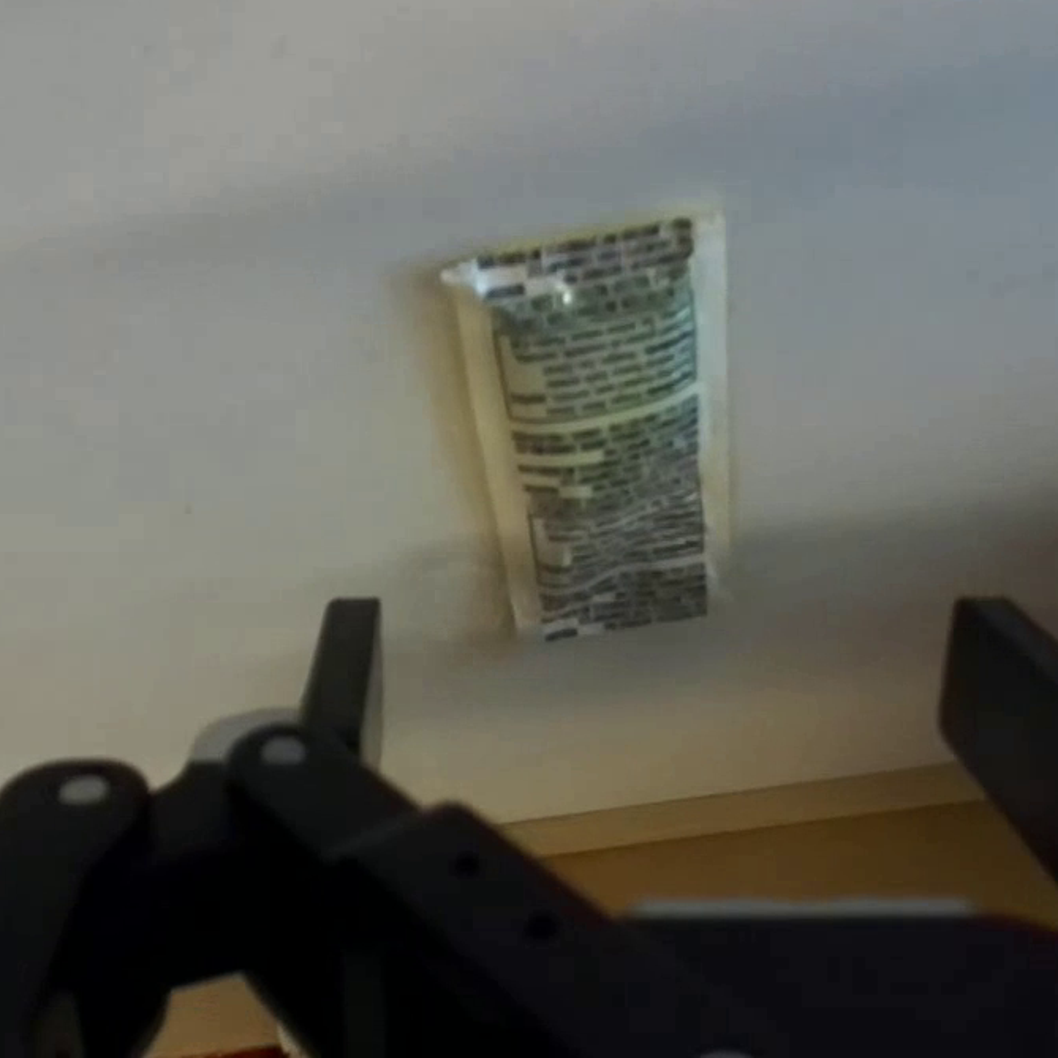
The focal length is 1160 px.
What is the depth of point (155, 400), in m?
0.16
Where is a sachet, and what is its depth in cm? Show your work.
Pixel: (615, 427)
Endpoints: (483, 456), (724, 406)
Size in pixels = √((724 − 483)² + (456 − 406)²) = 246 px
Real size ≈ 3.6 cm
Depth = focal length × real size ÷ size in pixels = 1160 × 3.6 ÷ 246 = 17.0 cm
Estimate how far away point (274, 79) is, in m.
0.13
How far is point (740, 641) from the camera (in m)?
0.21
